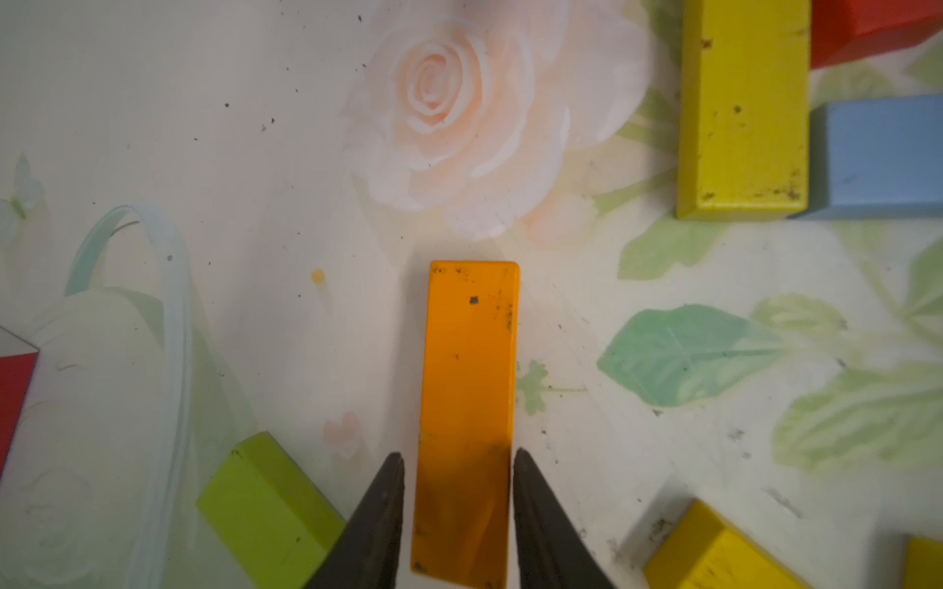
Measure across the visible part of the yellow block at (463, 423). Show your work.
Physical span: about 2.8 cm
Edges: (420, 422), (511, 426)
Span in the image = sqrt((511 - 420)^2 + (426 - 422)^2) = 91 px
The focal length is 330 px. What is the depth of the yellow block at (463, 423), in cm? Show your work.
Distance from the camera = focal length * physical span / span in the image = 330 * 2.8 / 91 = 10.2 cm
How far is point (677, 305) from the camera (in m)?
0.113
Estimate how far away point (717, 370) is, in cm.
10.9
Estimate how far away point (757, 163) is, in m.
0.100
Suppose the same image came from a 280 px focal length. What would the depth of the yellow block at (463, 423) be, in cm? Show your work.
Distance from the camera = focal length * physical span / span in the image = 280 * 2.8 / 91 = 8.6 cm
